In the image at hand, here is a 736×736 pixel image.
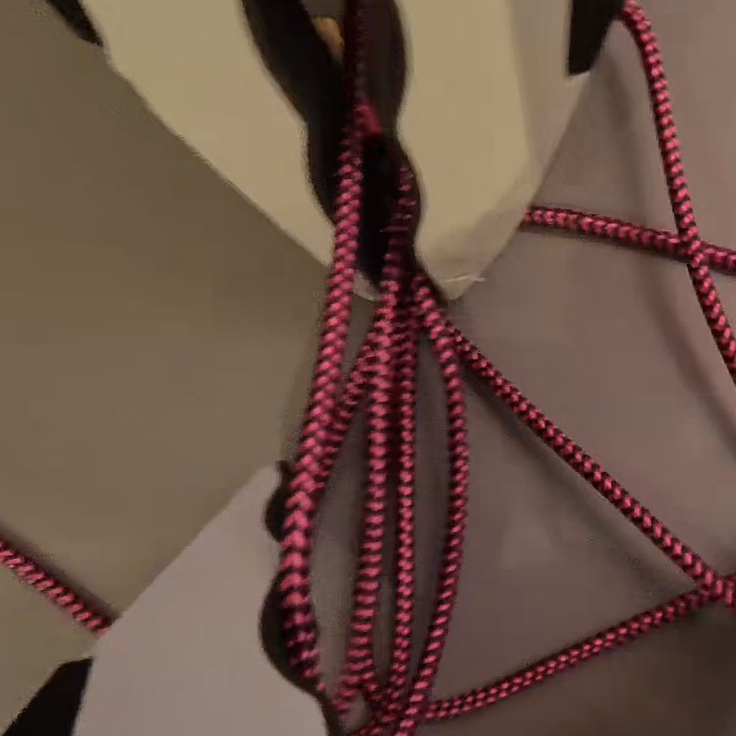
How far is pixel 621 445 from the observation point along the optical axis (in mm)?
142

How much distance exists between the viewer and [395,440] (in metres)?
0.14

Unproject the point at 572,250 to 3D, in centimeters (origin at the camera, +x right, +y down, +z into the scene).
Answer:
(4.2, -2.4, 15.5)

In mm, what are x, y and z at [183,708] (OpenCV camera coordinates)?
(-20, 36, 81)

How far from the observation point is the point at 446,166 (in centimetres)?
12.2

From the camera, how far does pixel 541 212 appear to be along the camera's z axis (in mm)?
155

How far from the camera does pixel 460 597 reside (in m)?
0.14

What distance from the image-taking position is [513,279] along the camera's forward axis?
157mm

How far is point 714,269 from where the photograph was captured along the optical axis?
14.7 centimetres

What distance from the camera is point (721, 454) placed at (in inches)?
5.35

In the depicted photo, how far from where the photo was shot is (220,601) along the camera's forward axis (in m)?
0.10

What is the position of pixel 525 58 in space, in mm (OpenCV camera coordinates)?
(22, -40, 107)
